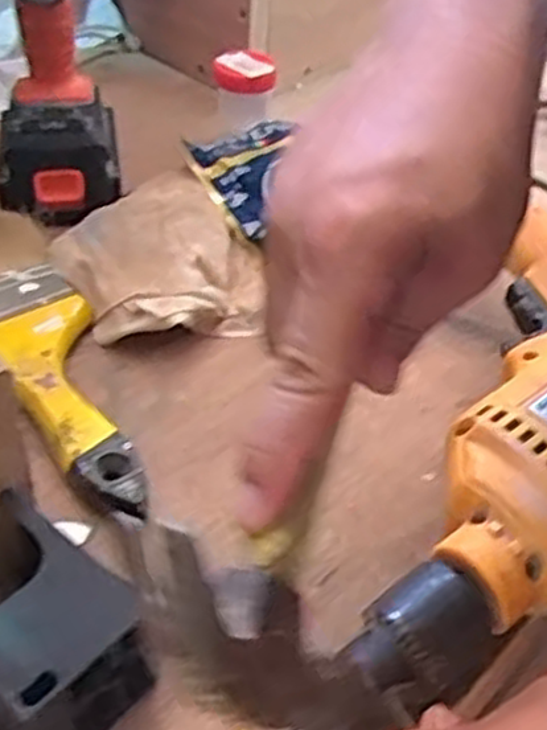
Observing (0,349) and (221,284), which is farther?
(221,284)

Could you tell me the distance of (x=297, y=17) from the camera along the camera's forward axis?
0.71 metres

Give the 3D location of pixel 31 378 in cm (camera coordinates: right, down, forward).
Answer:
(-11.9, 0.6, 46.8)

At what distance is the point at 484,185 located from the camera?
0.25m

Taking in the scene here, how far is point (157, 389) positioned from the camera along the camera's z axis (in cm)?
49.1

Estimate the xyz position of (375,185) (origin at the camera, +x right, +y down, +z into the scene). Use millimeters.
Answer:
(29, -51, 253)

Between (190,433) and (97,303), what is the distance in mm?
100

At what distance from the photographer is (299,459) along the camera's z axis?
0.26m

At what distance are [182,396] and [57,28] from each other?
0.25 m

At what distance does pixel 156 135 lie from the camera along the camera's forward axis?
64.3 cm

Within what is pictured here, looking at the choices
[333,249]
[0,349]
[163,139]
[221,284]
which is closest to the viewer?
[333,249]

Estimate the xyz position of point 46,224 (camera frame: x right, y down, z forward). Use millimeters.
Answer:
(-139, -88, 576)

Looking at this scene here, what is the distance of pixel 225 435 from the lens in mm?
461

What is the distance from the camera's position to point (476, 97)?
0.836ft

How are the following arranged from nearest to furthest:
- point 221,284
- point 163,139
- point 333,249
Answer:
point 333,249 → point 221,284 → point 163,139

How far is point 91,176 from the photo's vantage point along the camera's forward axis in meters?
0.60

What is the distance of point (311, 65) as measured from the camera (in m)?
0.75

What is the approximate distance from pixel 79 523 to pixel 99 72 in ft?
1.51

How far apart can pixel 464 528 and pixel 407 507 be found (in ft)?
0.21

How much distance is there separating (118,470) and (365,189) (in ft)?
0.75

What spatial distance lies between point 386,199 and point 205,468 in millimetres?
229

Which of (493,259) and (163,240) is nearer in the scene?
(493,259)
